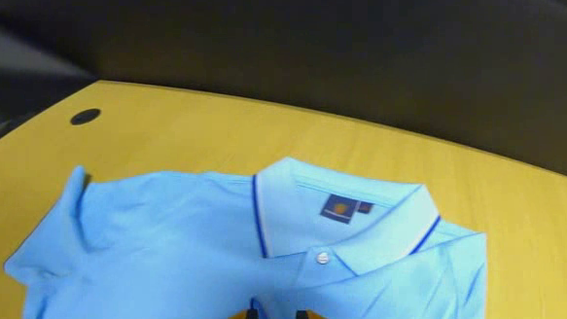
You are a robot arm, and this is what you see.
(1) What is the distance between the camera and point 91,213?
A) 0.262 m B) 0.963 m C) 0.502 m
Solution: A)
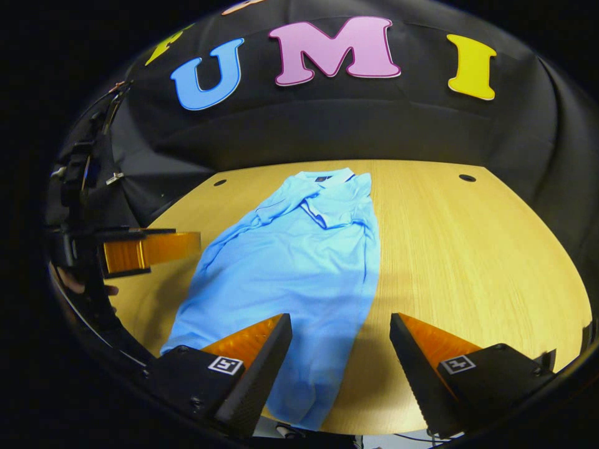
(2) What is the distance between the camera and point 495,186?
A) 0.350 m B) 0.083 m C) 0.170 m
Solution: A)
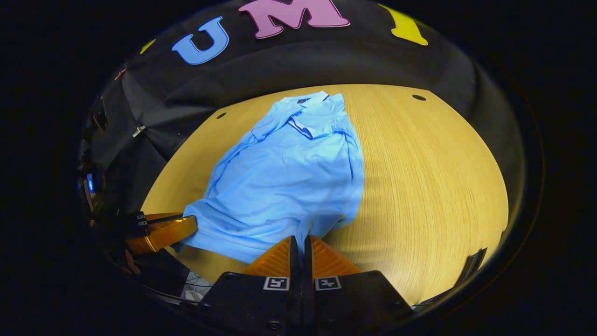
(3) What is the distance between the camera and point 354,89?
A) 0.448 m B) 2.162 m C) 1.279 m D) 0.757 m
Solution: A)
